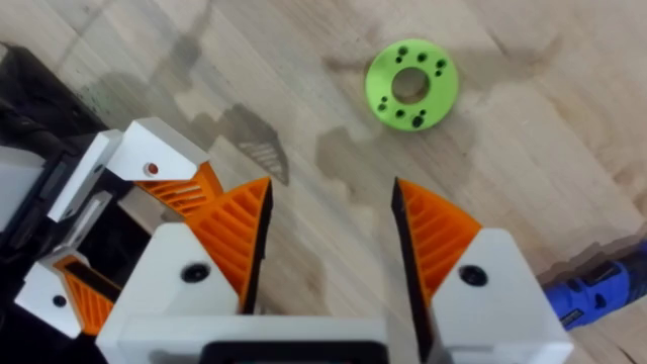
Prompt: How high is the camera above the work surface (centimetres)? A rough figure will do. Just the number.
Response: 40

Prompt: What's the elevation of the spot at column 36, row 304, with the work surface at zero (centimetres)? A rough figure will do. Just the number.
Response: 19

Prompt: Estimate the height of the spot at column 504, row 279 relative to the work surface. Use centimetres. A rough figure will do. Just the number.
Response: 31

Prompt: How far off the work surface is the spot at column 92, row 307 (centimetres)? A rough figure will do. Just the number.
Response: 18

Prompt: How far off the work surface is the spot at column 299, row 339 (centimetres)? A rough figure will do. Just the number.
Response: 34

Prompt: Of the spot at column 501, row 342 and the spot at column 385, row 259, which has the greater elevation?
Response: spot at column 501, row 342

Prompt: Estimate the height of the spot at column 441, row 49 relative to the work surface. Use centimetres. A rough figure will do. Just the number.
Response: 2

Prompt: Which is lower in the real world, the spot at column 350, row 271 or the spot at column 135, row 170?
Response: spot at column 350, row 271

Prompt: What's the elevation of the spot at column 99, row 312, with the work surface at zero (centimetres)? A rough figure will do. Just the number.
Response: 18

